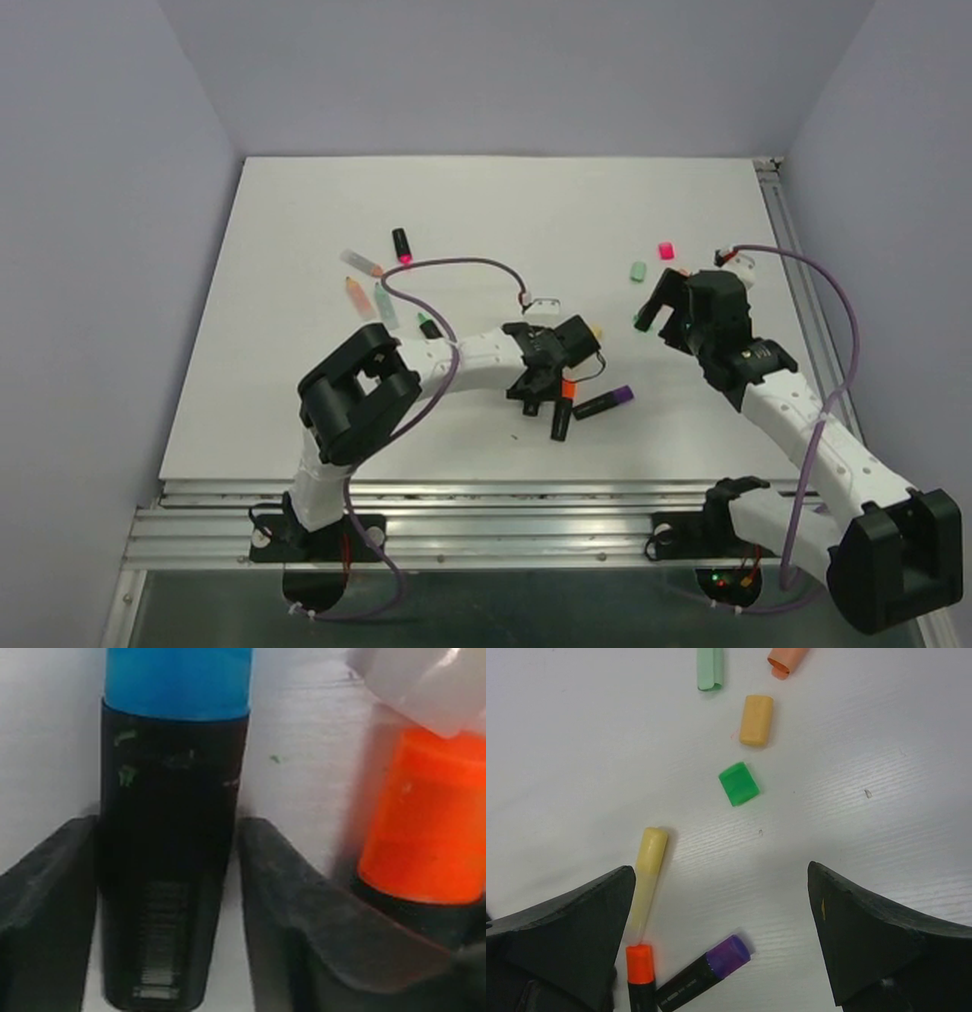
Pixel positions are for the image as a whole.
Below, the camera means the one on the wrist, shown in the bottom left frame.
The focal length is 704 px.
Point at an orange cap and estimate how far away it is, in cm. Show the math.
Location: (443, 815)
Opposite edges: (414, 899), (471, 733)
Apparent size = sqrt((471 - 414)^2 + (899 - 733)^2) = 176 px
Actual size ≈ 3.5 cm
Depth = focal length * actual size / apparent size = 704 * 3.5 / 176 = 14.0 cm
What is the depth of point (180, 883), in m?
0.137
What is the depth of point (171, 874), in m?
0.136
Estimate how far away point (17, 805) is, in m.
0.145
